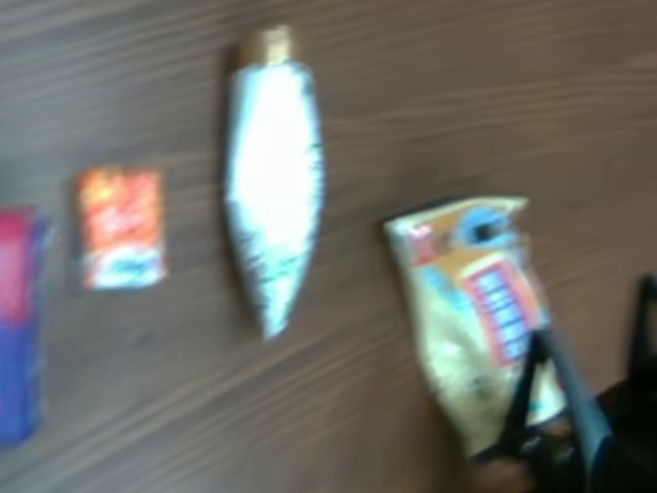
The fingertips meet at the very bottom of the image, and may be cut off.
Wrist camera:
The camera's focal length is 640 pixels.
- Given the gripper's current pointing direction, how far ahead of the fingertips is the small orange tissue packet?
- The small orange tissue packet: 30.8 centimetres.
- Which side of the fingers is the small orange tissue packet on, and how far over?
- I'd say 7.9 centimetres left.
